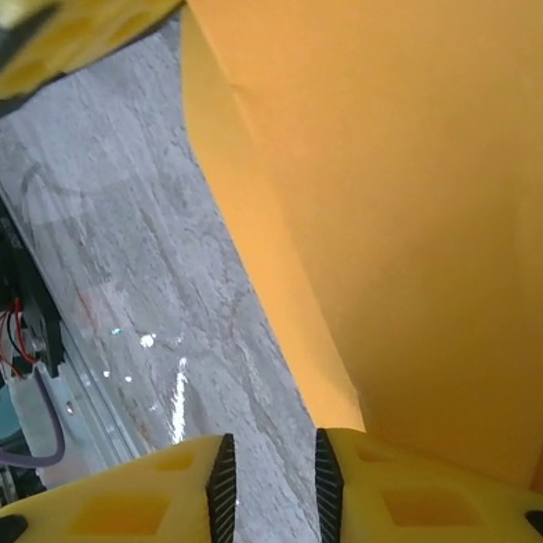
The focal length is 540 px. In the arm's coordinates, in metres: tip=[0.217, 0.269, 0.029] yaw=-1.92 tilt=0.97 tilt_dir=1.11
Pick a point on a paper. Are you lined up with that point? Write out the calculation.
Paper: pixel (448, 167)
Spot straight below the gripper: (348, 420)
Offset right in the picture ≈ 0.023 m
Offset up in the picture ≈ 0.052 m
Picture right, in the arm's axes = (cos(yaw), sin(yaw)) = (cos(-1.92), sin(-1.92)) = (-0.342, -0.940)
Picture up, in the arm's axes = (-sin(yaw), cos(yaw)) = (0.940, -0.342)
Move = offset right × picture right + offset up × picture up = 0.023 × (-0.342, -0.940) + 0.052 × (0.940, -0.342) = (0.041, -0.039) m
New position = tip + move = (0.217, 0.269) + (0.041, -0.039) = (0.258, 0.230) m
Length of the move = √(0.041² + (-0.039)²) = 0.057 m
Lined up (within 0.02 m)? 0.057 ≥ 0.02, so no
